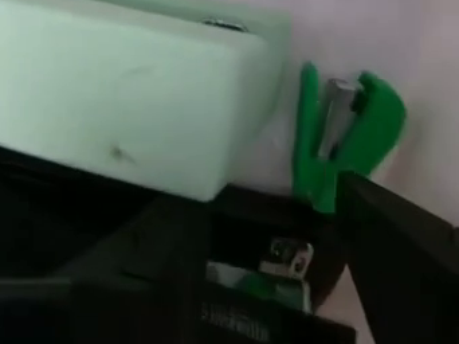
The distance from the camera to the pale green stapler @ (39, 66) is 0.076 metres.
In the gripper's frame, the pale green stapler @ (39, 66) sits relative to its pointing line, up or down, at 0.037 metres up.
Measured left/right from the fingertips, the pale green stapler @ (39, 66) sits 0.043 metres to the left.
